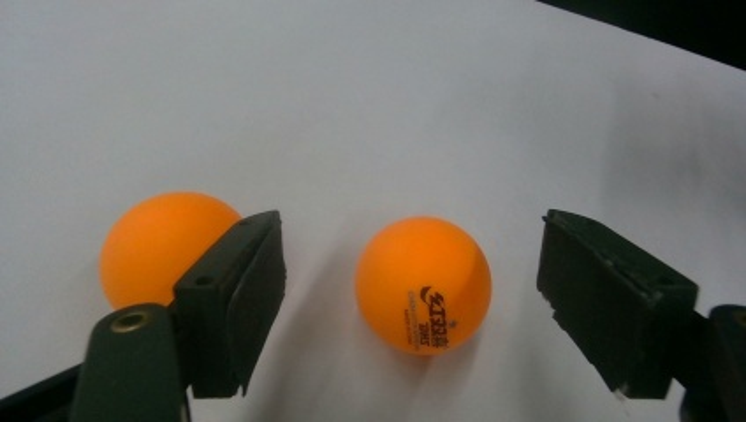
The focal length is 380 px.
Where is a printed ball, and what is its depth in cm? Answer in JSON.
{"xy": [423, 283], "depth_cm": 9.6}
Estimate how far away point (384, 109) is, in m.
0.198
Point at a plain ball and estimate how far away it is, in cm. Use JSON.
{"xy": [160, 247], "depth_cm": 9.4}
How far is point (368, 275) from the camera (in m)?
0.104
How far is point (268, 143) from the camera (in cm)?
17.2
